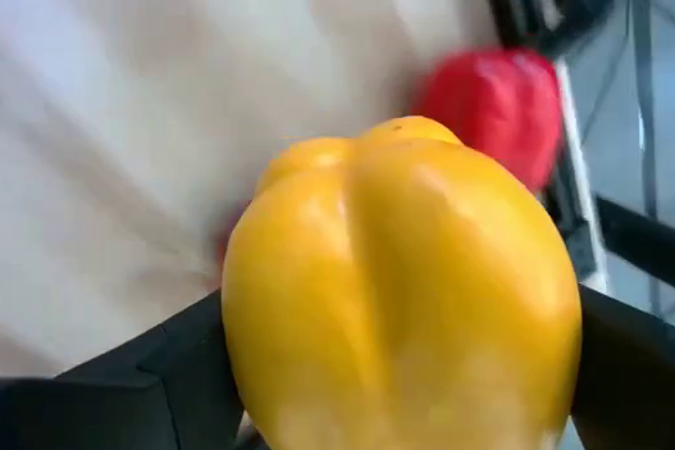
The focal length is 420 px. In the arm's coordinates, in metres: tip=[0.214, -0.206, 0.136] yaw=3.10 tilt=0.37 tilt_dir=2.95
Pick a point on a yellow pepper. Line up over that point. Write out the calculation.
Yellow pepper: pixel (401, 296)
Going straight down, the gripper lands at: (410, 296)
Error right in the image ≈ -0.017 m
Error up in the image ≈ 0.021 m
Image right, in the arm's axes = (cos(yaw), sin(yaw)) = (cos(3.10), sin(3.10)) = (-0.999, 0.042)
Image up, in the arm's axes = (-sin(yaw), cos(yaw)) = (-0.042, -0.999)
Move = error right · image right + error up · image up = -0.017 · (-0.999, 0.042) + 0.021 · (-0.042, -0.999) = (0.016, -0.022) m
Target = tip + move = (0.214, -0.206) + (0.016, -0.022) = (0.230, -0.228) m
Distance to move = √(0.016² + (-0.022)²) = 0.027 m
Lined up before the move (within 0.02 m)? 0.027 ≥ 0.02, so no
